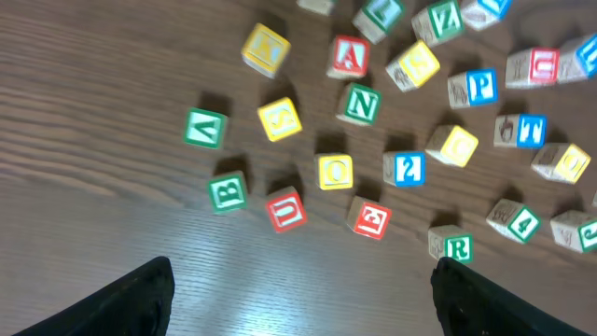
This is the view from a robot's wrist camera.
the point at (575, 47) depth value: 296 mm.
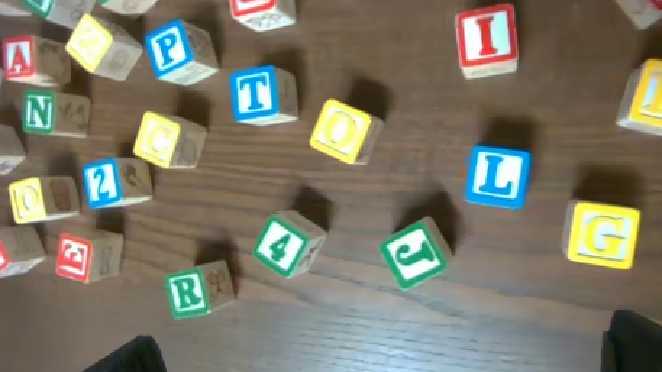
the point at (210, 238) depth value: 338 mm.
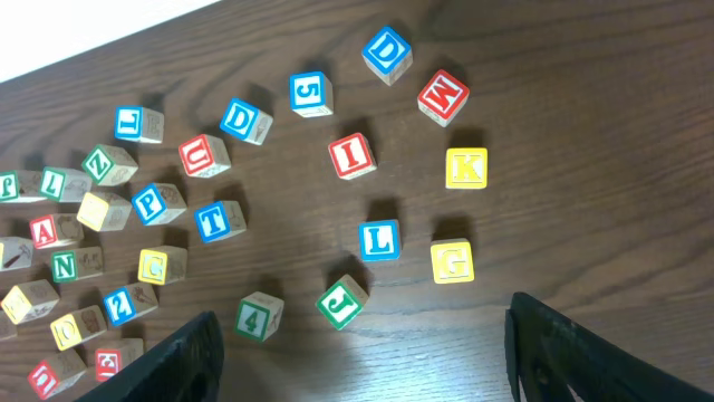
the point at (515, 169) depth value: 297 mm.
